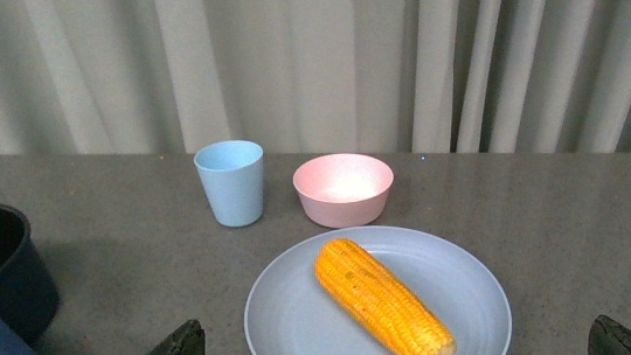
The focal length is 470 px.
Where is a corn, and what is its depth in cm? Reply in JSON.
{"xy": [362, 285], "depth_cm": 38.7}
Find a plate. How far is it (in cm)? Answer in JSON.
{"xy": [307, 346], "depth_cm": 38.8}
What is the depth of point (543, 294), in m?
0.445
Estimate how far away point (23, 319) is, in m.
0.386
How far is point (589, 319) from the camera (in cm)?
41.8
